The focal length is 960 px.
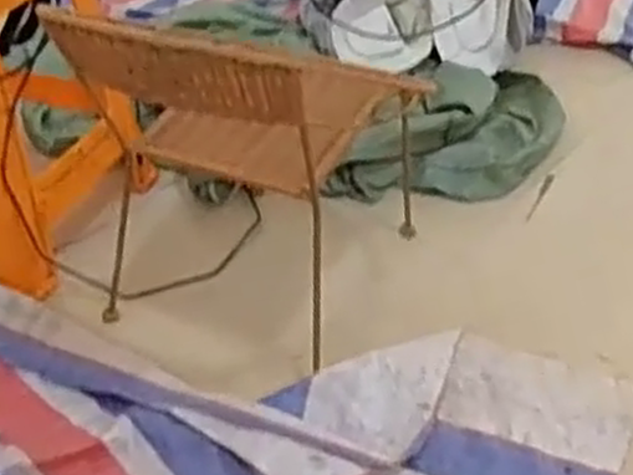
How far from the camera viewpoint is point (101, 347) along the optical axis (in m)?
1.287

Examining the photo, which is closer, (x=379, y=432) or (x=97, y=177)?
(x=379, y=432)

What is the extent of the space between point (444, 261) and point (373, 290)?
0.118m

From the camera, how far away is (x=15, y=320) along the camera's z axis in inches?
52.07

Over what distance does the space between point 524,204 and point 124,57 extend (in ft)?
2.438

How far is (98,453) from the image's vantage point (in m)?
1.143

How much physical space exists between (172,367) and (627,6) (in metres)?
1.320

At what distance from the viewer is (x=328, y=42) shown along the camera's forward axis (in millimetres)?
1753

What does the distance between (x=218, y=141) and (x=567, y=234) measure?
57.0cm

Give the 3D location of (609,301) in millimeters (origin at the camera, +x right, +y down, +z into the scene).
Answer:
(401, 86, 1328)

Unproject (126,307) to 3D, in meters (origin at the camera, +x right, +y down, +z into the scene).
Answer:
(-0.267, 0.097, 1.360)

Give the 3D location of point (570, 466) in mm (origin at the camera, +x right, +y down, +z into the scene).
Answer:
(291, 262, 1130)

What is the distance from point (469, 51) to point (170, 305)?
779 mm

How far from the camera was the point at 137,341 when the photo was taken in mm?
1301

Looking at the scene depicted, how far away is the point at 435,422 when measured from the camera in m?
1.170

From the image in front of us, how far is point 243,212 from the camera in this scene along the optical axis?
152.8 cm

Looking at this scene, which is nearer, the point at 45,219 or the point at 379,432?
the point at 379,432

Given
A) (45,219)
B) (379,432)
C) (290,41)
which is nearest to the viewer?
(379,432)

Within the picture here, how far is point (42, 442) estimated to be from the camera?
3.832 ft

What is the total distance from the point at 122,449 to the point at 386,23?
99.3 centimetres

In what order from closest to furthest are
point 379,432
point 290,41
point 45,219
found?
point 379,432
point 45,219
point 290,41

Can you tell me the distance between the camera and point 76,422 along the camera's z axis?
118.7cm

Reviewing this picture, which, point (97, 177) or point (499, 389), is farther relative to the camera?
point (97, 177)
